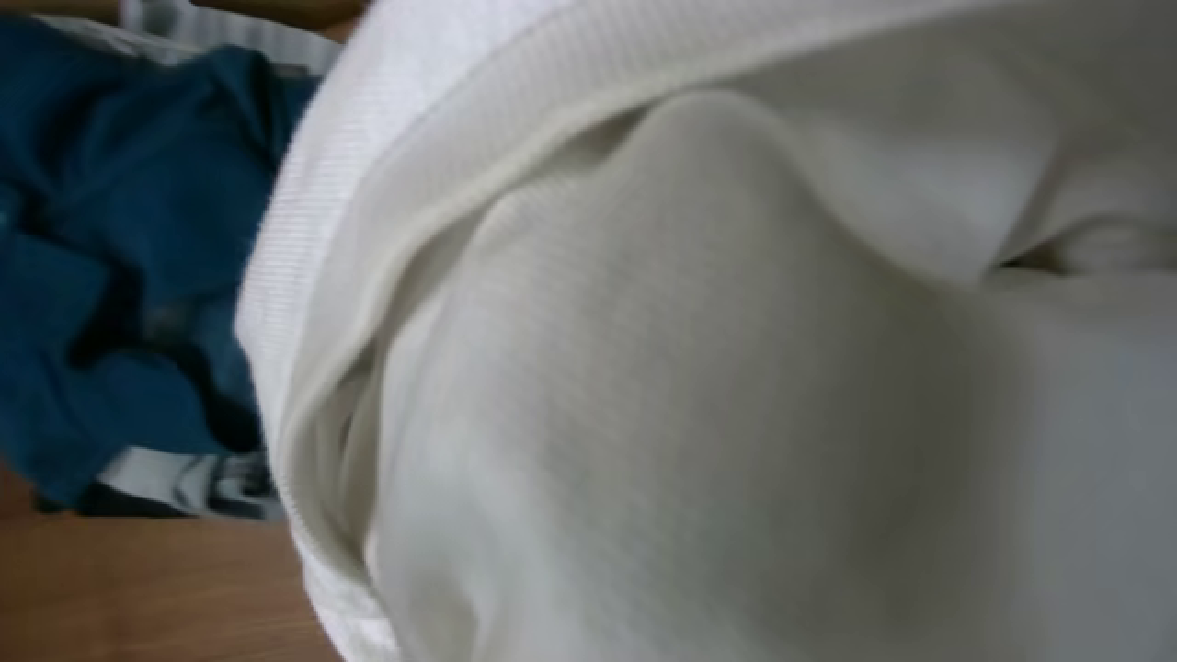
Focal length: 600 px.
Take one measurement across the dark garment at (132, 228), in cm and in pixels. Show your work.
True size ≈ 22.7 cm
Edges: (99, 473), (155, 65)
Apparent size = √((155 − 99)² + (473 − 65)²) = 412 px
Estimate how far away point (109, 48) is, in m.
0.333
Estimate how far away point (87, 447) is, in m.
0.320
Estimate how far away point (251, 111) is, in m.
0.280
